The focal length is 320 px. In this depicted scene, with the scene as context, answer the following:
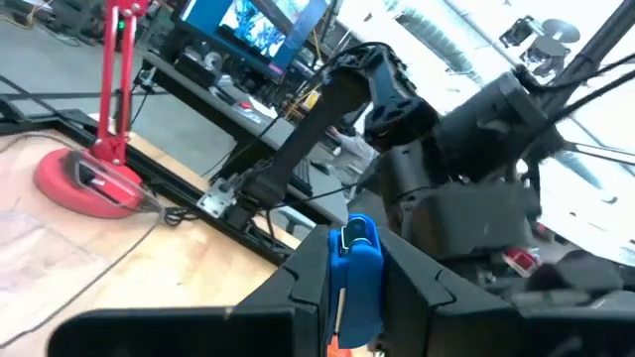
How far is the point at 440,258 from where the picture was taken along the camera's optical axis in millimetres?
190

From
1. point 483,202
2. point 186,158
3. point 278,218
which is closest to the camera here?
point 483,202

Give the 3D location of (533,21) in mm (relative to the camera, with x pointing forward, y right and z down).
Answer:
(3015, 2025, -1524)

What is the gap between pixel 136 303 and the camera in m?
0.387

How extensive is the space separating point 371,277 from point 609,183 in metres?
5.086

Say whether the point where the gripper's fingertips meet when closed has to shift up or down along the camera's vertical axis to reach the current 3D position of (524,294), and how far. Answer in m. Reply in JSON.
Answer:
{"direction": "down", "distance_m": 0.049}

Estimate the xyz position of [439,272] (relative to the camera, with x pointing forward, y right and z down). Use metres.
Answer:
(0.072, 0.027, 0.020)

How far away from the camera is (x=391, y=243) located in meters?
0.090

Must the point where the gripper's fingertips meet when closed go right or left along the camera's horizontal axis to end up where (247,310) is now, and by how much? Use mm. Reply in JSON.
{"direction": "left", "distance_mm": 18}

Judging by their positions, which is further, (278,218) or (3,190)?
(278,218)

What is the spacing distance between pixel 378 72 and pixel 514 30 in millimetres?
3632

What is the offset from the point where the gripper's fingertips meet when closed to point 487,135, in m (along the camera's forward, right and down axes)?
(0.103, 0.102, -0.050)

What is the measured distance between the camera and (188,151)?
2.989 metres

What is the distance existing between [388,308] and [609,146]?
14.968ft

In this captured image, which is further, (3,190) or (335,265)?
(3,190)

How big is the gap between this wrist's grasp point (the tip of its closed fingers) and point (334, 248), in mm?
21

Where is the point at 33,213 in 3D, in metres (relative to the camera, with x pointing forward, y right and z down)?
(0.398, -0.360, 0.040)

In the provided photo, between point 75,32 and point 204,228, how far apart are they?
4.552 metres

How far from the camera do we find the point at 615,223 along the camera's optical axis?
152.57 inches

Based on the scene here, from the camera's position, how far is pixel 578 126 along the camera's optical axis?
11.351ft

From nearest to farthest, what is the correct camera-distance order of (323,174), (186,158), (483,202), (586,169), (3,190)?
(483,202) < (3,190) < (323,174) < (186,158) < (586,169)

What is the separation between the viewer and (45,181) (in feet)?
1.425

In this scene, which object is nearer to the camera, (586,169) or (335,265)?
(335,265)

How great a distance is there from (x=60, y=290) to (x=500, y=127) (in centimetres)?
44.5

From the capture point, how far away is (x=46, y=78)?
260.5 cm

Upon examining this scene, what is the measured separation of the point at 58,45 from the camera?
333.7 cm

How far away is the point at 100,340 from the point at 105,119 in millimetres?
549
